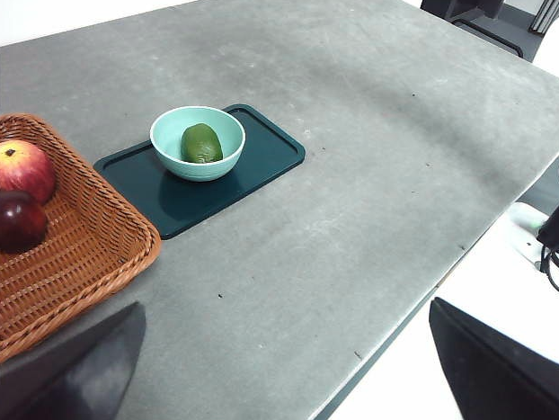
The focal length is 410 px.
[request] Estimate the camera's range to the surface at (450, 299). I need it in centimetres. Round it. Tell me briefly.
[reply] The depth of the surface at (450, 299) is 48 centimetres.
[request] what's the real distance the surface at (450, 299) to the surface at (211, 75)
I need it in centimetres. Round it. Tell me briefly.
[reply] The surface at (450, 299) and the surface at (211, 75) are 55 centimetres apart.
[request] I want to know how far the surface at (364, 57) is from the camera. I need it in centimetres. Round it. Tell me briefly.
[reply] The camera is separated from the surface at (364, 57) by 86 centimetres.
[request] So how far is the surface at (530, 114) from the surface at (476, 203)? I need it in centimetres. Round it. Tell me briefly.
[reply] The surface at (530, 114) and the surface at (476, 203) are 32 centimetres apart.
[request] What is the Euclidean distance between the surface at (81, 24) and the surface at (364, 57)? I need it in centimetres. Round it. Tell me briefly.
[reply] distance from the surface at (81, 24) to the surface at (364, 57) is roughly 57 centimetres
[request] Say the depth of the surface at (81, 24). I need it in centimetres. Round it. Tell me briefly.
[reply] Looking through the camera, the surface at (81, 24) is about 81 centimetres away.
